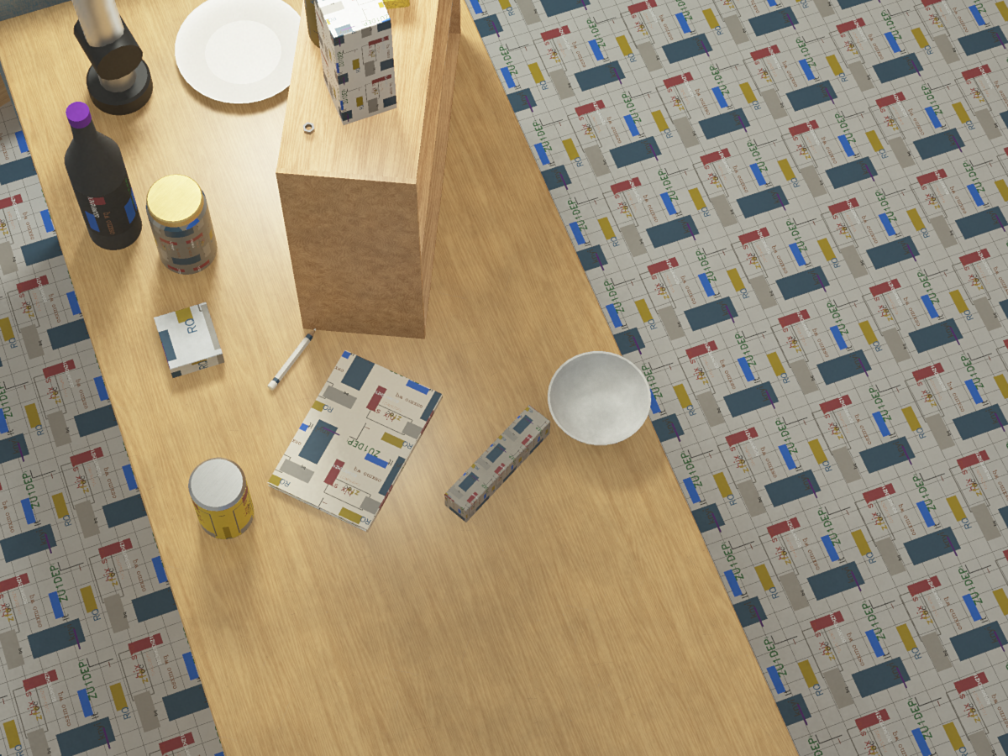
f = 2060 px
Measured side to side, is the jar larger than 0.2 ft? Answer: Yes.
